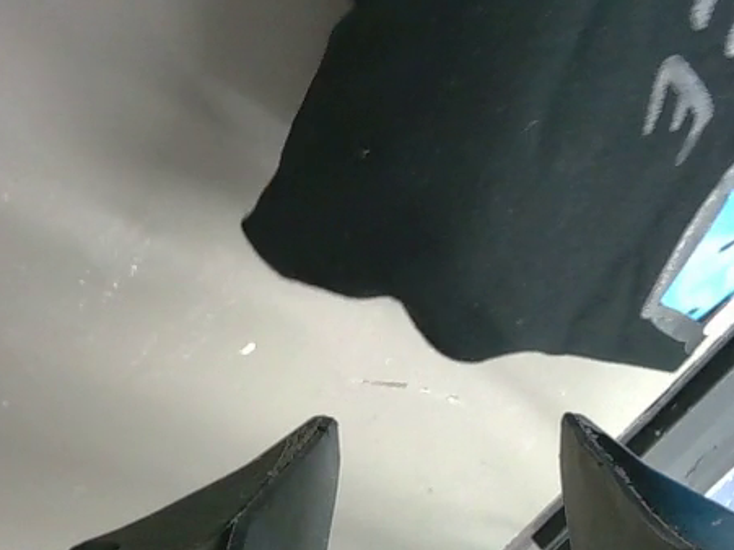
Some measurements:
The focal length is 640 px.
Tool tip moves 5 cm along its heading. Still short of the black cloth @ (472, 173) afterwards?
=> no
My fingers vs the black cloth @ (472, 173): how far apart, left to right? In centimetres, please. Tell me briefly.
=> Just about 0.5 cm to the right.
